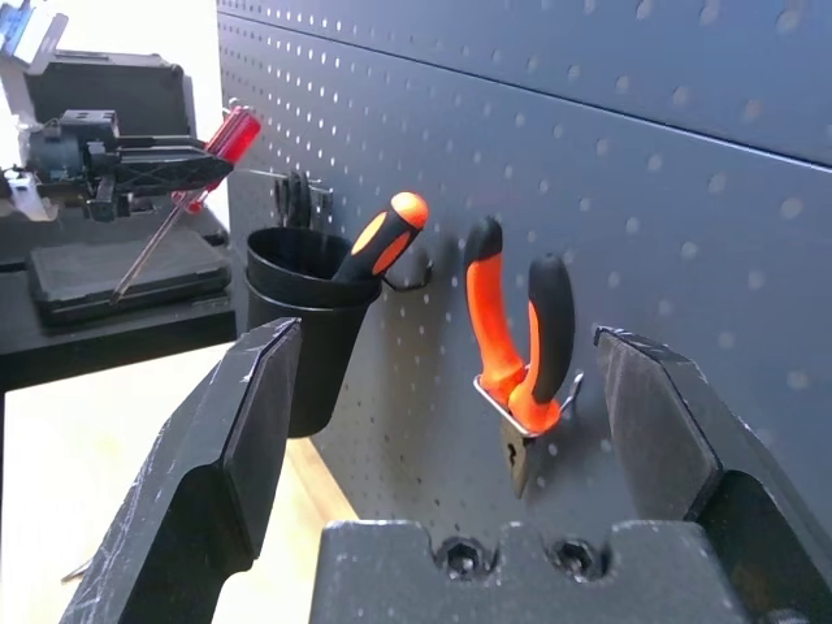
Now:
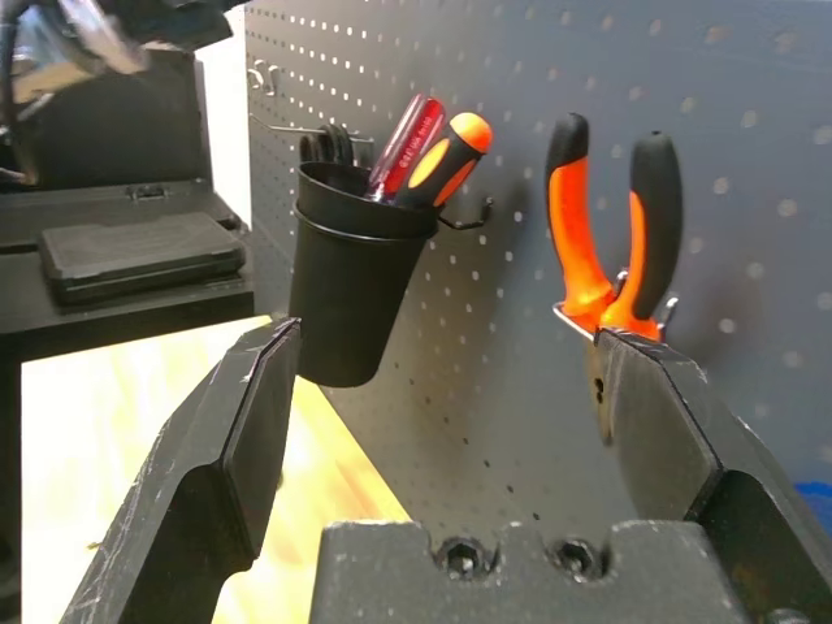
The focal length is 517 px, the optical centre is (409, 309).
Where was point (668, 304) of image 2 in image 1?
[575, 380]
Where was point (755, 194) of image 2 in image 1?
[640, 292]
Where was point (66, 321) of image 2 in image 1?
[53, 343]
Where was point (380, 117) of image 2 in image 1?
[337, 171]
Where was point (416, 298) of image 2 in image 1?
[373, 344]
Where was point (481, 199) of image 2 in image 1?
[424, 261]
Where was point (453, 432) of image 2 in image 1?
[408, 470]
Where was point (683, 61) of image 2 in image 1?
[580, 166]
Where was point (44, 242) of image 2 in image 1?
[32, 262]
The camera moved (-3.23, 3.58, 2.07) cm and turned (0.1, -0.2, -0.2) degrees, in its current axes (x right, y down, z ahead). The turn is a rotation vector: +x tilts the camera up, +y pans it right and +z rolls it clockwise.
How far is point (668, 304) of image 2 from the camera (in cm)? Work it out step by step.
Same point in image 1: (575, 380)
Lens distortion: small
Corrected for the turn = (575, 380) rotated by (-0.1, 0.2, 0.2) degrees = (577, 382)
Shift in x = 577 - 668 = -91 px
Pixels from centre = 577 - 409 = 168 px
Depth = (focal length × move right - pixels from centre × move ahead) / shift = (517 × (-3.23) - 168 × 2.07) / (-91) = (-1669.91 - 347.76) / (-91) = -2017.67 / (-91) = 22.2 cm
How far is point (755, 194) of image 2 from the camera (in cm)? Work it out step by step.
Same point in image 1: (640, 292)
Lens distortion: small
Corrected for the turn = (640, 292) rotated by (-0.1, 0.2, 0.2) degrees = (642, 294)
Shift in x = 642 - 755 = -113 px
Pixels from centre = 642 - 409 = 233 px
Depth = (focal length × move right - pixels from centre × move ahead) / shift = (517 × (-3.23) - 233 × 2.07) / (-113) = (-1669.91 - 482.31) / (-113) = -2152.22 / (-113) = 19.0 cm
